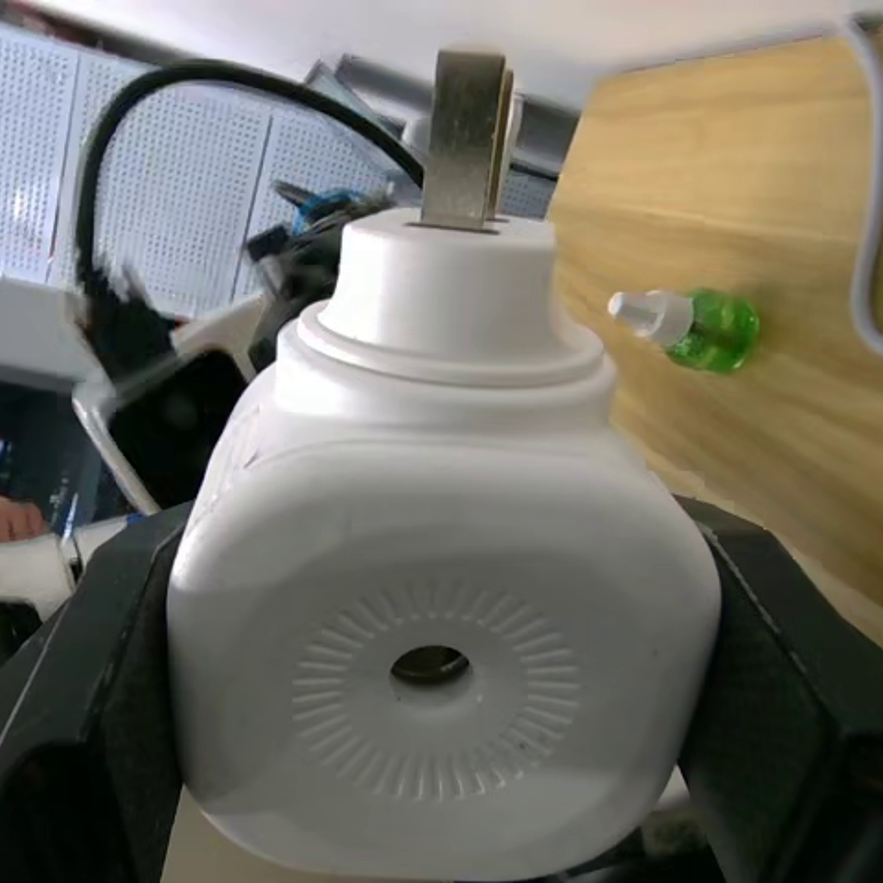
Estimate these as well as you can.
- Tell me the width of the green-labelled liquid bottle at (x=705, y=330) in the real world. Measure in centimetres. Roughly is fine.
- Around 4 cm, I'd say.
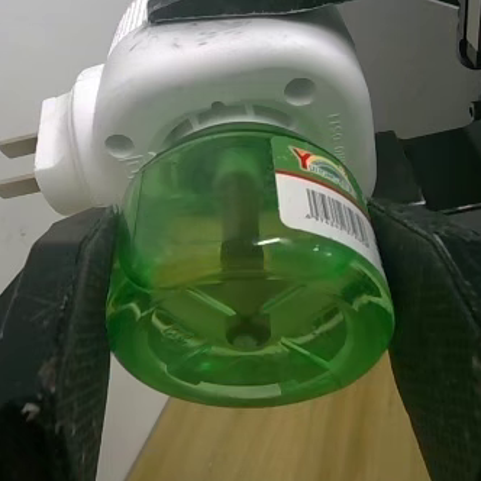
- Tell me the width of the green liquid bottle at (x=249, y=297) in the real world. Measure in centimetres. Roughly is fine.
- Around 4 cm, I'd say.
